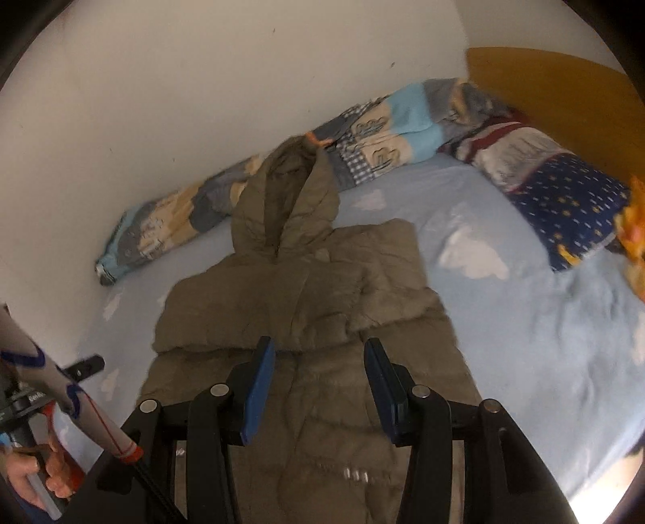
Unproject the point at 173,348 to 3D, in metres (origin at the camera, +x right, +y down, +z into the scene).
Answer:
(-0.267, 0.131, 0.388)

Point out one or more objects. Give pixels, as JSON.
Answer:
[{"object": "wooden headboard", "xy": [564, 93]}]

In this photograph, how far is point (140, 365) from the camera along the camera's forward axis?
451 millimetres

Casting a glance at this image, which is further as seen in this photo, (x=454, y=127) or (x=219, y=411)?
(x=454, y=127)

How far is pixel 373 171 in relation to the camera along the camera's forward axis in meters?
0.65

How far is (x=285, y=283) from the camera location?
1.170 ft

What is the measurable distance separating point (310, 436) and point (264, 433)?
0.197 feet

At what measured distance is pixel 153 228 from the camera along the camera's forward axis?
0.82 meters

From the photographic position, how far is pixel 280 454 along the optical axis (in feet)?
0.75

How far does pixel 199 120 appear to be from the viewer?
917mm

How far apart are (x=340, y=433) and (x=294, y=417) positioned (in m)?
0.06

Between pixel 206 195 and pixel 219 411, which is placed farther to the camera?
pixel 206 195

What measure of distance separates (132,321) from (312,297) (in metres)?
0.63

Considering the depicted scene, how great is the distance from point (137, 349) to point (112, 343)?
18.4 centimetres

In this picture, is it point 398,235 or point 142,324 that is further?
point 142,324

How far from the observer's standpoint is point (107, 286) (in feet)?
2.84

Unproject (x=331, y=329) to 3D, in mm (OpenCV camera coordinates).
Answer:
(16, 64, 302)

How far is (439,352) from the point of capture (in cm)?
25.4
